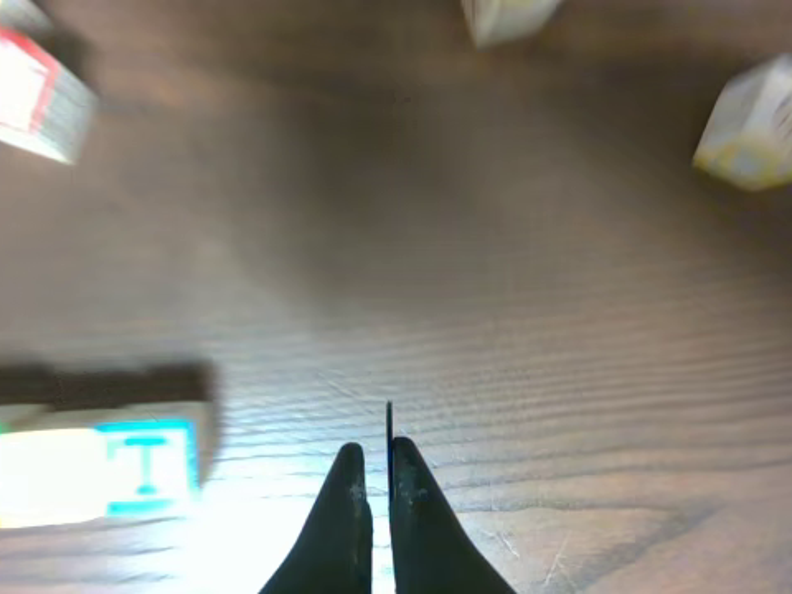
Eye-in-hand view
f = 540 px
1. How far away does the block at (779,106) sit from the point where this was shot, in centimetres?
19.2
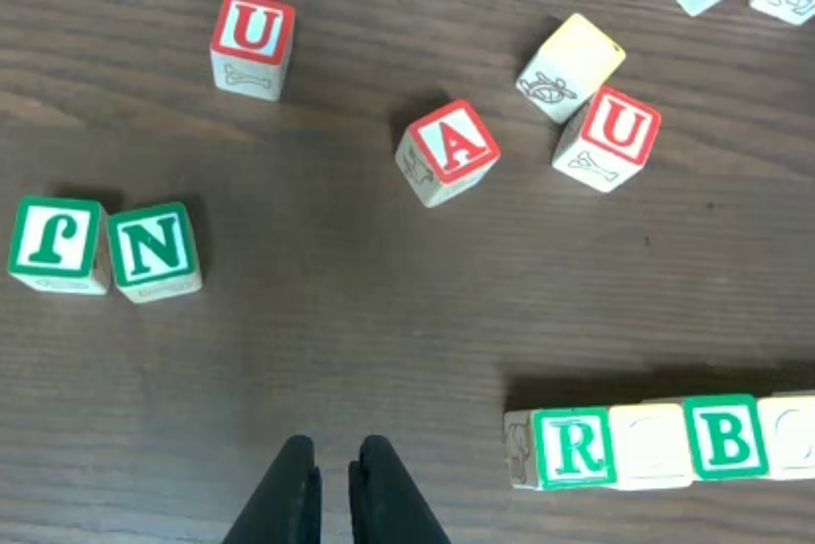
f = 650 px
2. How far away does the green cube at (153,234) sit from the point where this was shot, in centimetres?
23.9
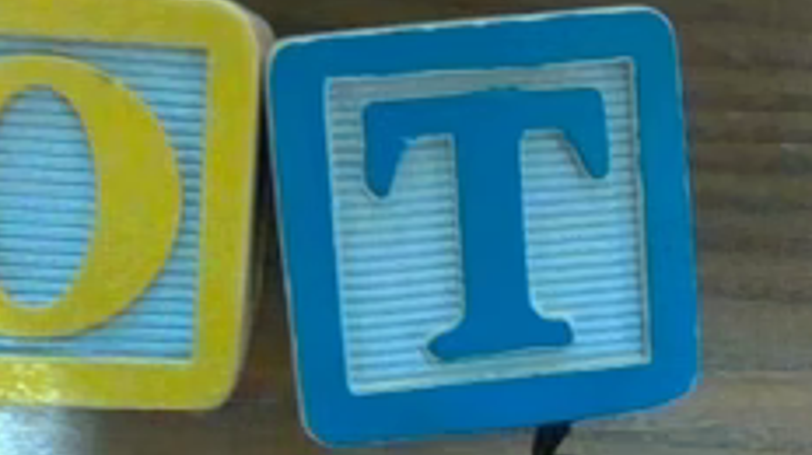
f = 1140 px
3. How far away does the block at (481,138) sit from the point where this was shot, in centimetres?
8.2
